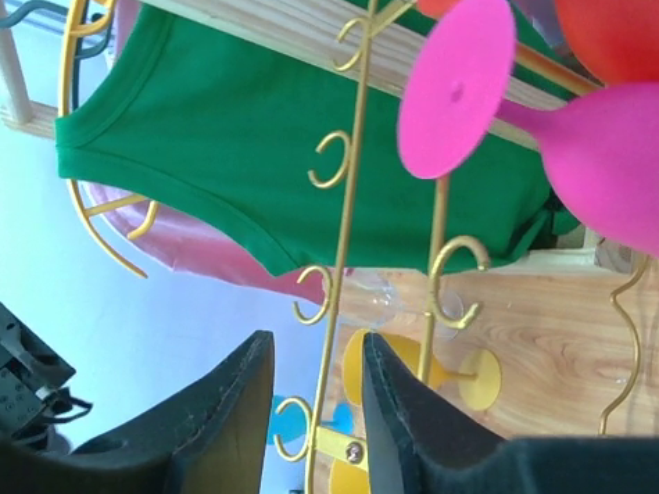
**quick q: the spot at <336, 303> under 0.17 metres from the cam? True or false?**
false

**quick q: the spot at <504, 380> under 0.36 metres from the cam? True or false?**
false

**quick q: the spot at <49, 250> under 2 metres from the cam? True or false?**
true

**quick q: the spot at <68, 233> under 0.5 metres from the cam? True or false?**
false

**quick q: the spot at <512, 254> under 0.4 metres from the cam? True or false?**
false

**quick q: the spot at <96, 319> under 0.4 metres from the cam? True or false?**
false

